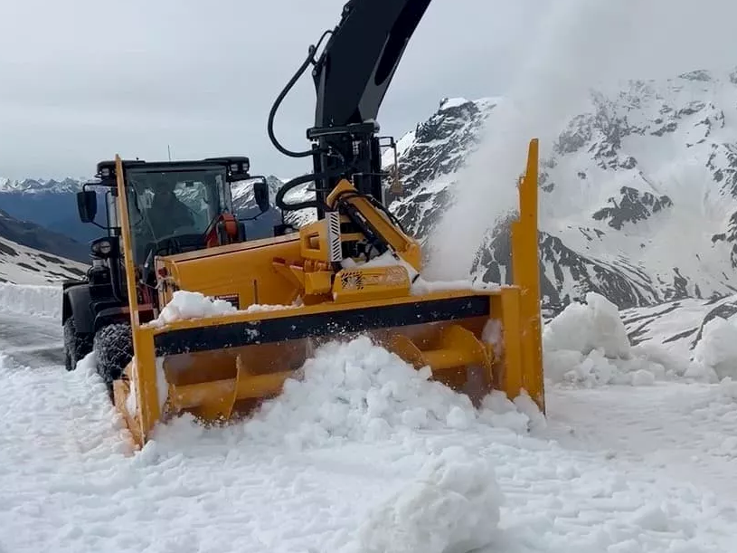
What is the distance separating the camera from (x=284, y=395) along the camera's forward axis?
16.0 ft

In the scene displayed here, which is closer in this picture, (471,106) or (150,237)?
(150,237)

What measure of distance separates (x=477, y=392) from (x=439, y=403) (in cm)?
63

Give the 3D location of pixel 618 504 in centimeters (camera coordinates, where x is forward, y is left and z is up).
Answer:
(357, -115, -105)

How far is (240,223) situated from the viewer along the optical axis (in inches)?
313

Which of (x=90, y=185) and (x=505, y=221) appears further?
(x=90, y=185)

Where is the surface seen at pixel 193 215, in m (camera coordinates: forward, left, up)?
(7.87, 1.79, 0.62)

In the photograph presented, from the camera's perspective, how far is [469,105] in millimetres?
61170

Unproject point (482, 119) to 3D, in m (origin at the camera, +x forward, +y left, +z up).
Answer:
(8.53, -1.25, 1.73)

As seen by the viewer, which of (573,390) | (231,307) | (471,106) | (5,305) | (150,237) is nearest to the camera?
(231,307)

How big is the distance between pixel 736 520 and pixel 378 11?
14.1 ft

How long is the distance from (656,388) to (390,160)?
2.79 meters

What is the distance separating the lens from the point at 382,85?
6237mm

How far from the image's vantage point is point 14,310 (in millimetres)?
19780

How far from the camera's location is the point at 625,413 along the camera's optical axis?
5447 mm

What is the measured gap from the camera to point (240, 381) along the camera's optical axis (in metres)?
4.90

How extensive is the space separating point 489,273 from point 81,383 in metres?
3.91

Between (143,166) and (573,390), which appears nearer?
(573,390)

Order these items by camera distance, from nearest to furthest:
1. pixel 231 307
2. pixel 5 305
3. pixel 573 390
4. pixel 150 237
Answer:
pixel 231 307
pixel 573 390
pixel 150 237
pixel 5 305

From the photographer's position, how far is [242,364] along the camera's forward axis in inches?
202

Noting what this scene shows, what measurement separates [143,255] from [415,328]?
3.27 meters

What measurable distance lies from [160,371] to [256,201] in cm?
363

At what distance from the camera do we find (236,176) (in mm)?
8350
